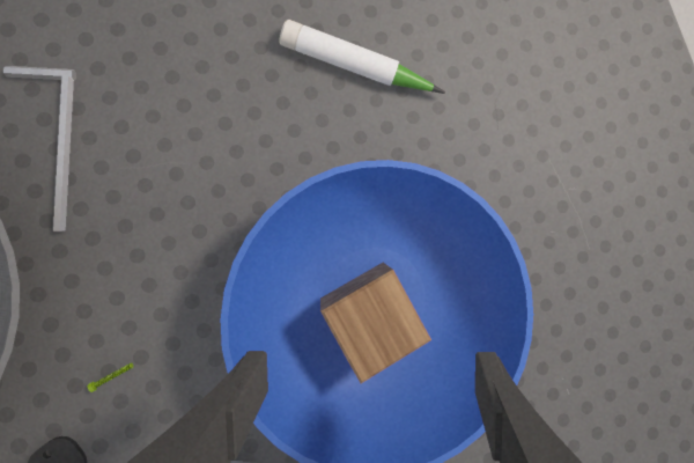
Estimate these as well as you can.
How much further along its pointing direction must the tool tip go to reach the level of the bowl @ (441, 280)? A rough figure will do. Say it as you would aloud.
ninety-seven millimetres
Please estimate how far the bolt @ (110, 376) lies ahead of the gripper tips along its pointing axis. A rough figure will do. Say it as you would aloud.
sixty-two millimetres
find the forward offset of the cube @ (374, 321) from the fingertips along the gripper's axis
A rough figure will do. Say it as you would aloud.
fifty-one millimetres
